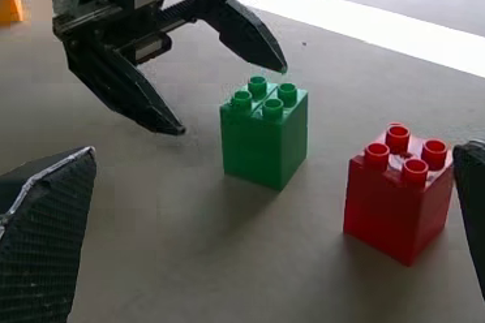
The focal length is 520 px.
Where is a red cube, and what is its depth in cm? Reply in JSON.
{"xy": [400, 182], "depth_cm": 18.7}
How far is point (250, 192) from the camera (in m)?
0.244
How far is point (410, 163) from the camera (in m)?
0.189
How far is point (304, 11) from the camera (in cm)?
43.2
